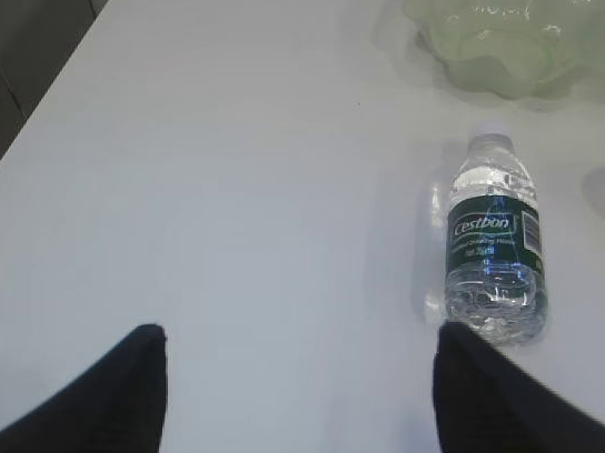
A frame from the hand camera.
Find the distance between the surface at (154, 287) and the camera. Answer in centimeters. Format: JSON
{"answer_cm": 38.7}
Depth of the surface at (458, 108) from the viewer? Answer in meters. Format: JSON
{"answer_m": 0.511}
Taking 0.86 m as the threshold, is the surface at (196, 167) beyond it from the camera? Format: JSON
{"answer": false}
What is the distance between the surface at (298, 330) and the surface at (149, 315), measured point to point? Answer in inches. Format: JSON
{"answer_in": 4.0}
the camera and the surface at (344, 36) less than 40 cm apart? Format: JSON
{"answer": false}
